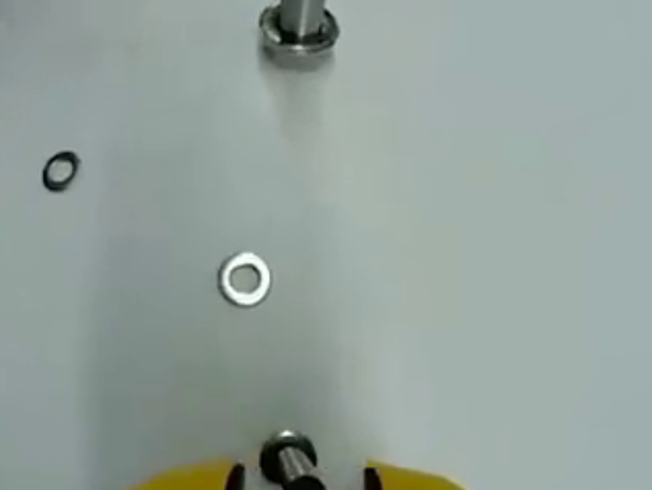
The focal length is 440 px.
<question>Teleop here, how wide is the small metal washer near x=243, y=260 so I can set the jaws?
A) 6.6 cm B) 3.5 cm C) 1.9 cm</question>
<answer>C)</answer>
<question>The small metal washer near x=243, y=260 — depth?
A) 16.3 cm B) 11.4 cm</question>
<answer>A)</answer>
